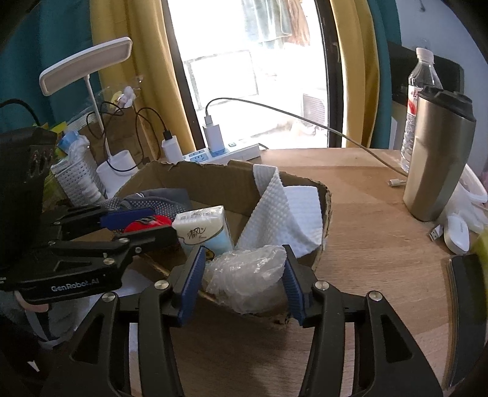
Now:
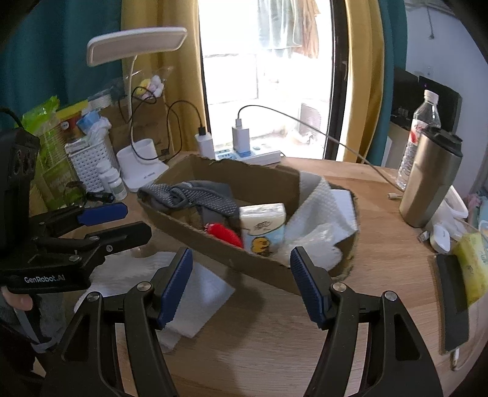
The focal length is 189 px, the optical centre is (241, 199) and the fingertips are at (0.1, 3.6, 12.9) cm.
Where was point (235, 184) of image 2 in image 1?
[192, 188]
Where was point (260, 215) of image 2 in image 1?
[192, 221]
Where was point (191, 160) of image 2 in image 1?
[153, 167]
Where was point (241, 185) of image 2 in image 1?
[199, 188]
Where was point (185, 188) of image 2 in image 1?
[134, 199]
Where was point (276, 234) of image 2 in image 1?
[217, 242]
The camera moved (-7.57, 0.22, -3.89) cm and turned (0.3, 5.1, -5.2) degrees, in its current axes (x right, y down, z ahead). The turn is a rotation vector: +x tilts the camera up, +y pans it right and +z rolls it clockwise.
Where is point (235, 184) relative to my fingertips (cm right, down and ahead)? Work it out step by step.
Match in image 1: (192, 188)
Lens distortion: small
Without the rotation = (192, 188) rotated by (-0.3, -5.1, 5.2) degrees = (175, 183)
Shift in x = 175 − 235 = -60 px
Pixels from centre = 175 − 241 = -66 px
Depth = (focal length × move right − pixels from centre × move ahead) ÷ shift = (189 × (-7.57) − (-66) × (-3.89)) ÷ (-60) = (-1430.73 − 256.74) ÷ (-60) = -1687.47 ÷ (-60) = 28.1 cm
Right of the camera = (x − centre x) × depth ÷ focal length = (235 − 241) × 28.1 ÷ 189 = -0.9 cm
Down from the camera = (y − centre y) × depth ÷ focal length = (184 − 199) × 28.1 ÷ 189 = -2.2 cm
Offset = (right, down, depth) − fingertips = (-0.9, -2.2, 28.1) − (0.1, 3.6, 12.9) = (-1.0, -5.8, 15.2) cm
If I closed now, would that point be between the fingertips? no
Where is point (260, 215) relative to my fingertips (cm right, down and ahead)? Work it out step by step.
Match in image 1: (192, 221)
Lens distortion: small
Without the rotation = (192, 221) rotated by (-0.3, -5.1, 5.2) degrees = (172, 217)
Shift in x = 172 − 260 = -88 px
Pixels from centre = 172 − 241 = -69 px
Depth = (focal length × move right − pixels from centre × move ahead) ÷ shift = (189 × (-7.57) − (-69) × (-3.89)) ÷ (-88) = (-1430.73 − 268.41) ÷ (-88) = -1699.14 ÷ (-88) = 19.3 cm
Right of the camera = (x − centre x) × depth ÷ focal length = (260 − 241) × 19.3 ÷ 189 = 1.9 cm
Down from the camera = (y − centre y) × depth ÷ focal length = (215 − 199) × 19.3 ÷ 189 = 1.6 cm
Offset = (right, down, depth) − fingertips = (1.9, 1.6, 19.3) − (0.1, 3.6, 12.9) = (1.8, -2.0, 6.4) cm
If I closed now, would that point be between the fingertips? no
